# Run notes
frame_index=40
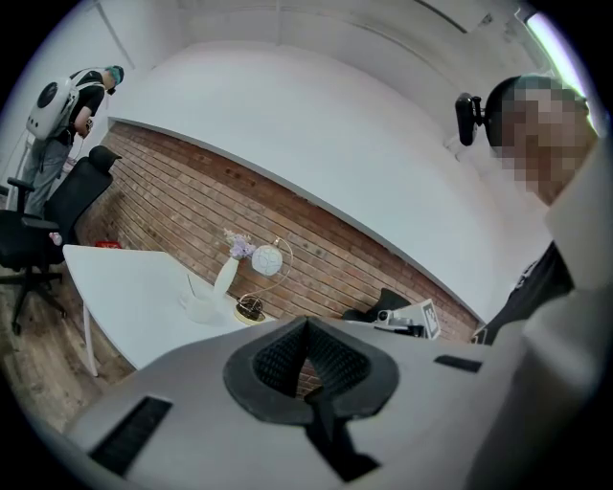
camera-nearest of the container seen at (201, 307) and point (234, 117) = The container seen at (201, 307).
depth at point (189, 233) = 72.1 centimeters.
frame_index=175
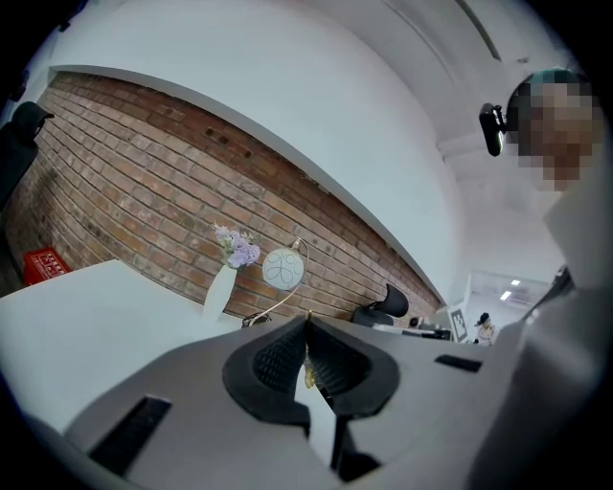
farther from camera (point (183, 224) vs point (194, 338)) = Point (183, 224).
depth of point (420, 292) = 130.1 centimeters.
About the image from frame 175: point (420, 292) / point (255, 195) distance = 177.9 centimeters.
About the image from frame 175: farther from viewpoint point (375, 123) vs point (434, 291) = Point (434, 291).
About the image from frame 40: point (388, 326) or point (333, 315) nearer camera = Point (388, 326).
